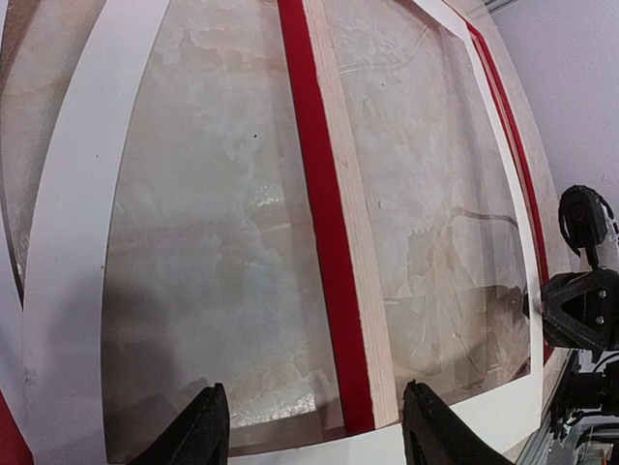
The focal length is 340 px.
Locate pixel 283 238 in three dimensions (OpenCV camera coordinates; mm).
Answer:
(-11, 2, 142)

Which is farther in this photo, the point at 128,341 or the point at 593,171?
the point at 593,171

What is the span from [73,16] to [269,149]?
0.11 m

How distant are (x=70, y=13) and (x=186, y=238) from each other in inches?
4.31

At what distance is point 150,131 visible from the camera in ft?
0.37

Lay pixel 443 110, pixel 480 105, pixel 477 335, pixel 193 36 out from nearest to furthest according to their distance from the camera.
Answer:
pixel 193 36, pixel 477 335, pixel 443 110, pixel 480 105

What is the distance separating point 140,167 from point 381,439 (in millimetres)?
149

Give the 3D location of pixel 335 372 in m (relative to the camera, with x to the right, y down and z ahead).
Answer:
(0.011, 0.063, 0.146)

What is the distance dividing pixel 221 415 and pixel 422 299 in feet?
0.46

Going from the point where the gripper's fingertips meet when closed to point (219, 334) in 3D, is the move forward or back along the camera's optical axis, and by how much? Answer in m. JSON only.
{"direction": "forward", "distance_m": 0.023}

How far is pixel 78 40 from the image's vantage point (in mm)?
98

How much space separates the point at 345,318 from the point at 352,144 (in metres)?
0.08

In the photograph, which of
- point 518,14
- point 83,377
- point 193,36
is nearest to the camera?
point 83,377

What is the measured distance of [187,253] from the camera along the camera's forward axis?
4.57 inches

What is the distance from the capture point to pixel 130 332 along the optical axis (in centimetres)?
9.8

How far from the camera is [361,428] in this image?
13.6 centimetres

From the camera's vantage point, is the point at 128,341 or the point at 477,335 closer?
the point at 128,341

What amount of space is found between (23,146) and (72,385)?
78 mm

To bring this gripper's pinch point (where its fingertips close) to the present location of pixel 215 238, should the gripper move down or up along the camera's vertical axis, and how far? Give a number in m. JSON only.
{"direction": "up", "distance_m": 0.049}

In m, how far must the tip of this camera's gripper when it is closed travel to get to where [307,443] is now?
0.05

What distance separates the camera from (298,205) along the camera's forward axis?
15.0 cm

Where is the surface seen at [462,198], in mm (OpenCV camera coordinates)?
(119, -28, 249)

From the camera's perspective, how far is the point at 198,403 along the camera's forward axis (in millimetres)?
80

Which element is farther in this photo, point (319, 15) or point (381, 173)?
point (381, 173)

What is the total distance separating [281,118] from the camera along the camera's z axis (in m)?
0.15

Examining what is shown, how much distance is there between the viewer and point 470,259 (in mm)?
241

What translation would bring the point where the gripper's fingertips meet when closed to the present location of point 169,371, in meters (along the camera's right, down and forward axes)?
(-0.049, -0.003, 0.010)
